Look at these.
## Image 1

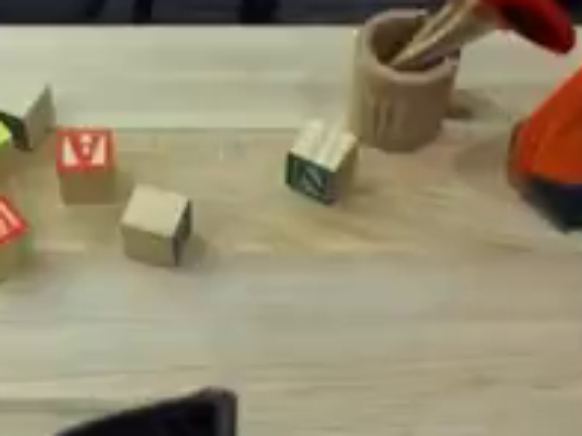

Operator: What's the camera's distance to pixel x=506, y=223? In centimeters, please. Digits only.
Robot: 62.1
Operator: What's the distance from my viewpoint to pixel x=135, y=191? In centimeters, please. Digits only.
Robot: 62.6
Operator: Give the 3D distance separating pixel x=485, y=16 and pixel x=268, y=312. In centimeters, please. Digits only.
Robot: 19.4
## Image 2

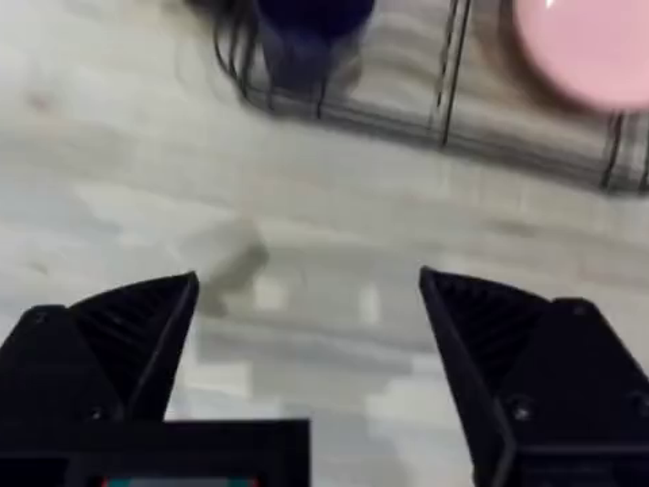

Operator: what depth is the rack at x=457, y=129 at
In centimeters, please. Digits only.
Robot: 43.9
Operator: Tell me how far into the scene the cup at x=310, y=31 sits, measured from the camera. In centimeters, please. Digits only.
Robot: 30.0
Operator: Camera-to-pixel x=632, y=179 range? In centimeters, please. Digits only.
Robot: 46.6
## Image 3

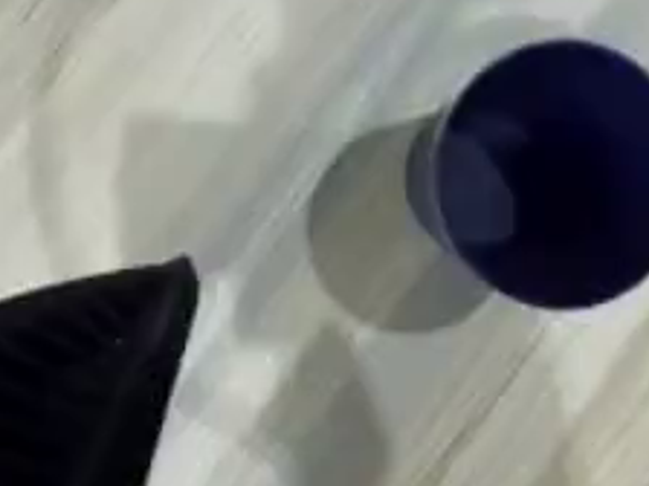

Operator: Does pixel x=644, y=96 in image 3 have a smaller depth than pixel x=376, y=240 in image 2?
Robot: Yes.
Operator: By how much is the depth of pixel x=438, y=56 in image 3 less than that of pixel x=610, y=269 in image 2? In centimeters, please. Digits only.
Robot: 7.1
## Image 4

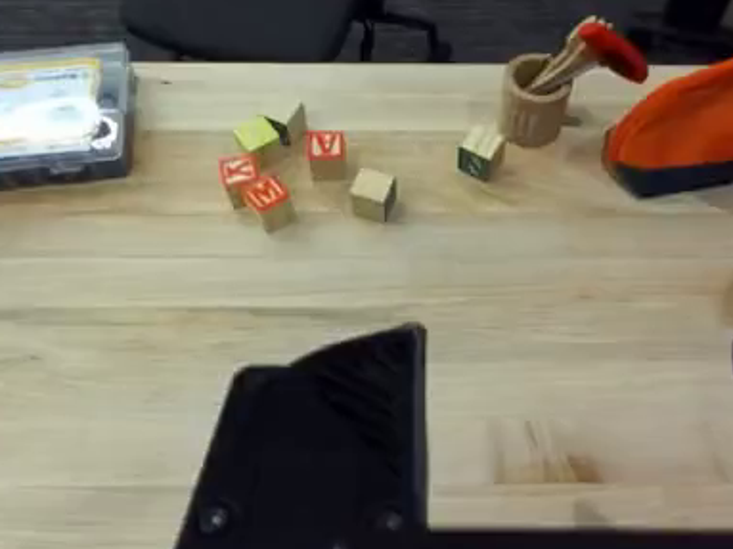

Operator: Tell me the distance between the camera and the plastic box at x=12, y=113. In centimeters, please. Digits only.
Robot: 63.1
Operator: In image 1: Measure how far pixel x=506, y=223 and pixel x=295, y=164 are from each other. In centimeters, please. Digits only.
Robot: 12.4
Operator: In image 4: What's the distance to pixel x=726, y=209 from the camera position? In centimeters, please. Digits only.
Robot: 57.4
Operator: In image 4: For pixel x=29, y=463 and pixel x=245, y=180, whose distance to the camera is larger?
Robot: pixel x=245, y=180
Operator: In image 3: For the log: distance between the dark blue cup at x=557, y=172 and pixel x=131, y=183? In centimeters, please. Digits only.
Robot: 15.0
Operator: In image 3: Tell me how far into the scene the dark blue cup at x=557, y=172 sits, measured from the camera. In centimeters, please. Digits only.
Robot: 37.1
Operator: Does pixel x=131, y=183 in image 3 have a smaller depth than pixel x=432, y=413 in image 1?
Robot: Yes.
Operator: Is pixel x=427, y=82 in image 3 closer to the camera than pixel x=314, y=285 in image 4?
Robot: Yes.
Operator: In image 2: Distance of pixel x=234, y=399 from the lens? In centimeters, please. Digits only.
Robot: 39.1
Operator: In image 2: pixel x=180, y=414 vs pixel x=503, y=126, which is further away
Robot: pixel x=503, y=126
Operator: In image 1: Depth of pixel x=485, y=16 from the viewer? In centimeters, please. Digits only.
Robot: 58.9
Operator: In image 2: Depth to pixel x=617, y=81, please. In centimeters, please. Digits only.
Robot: 43.9
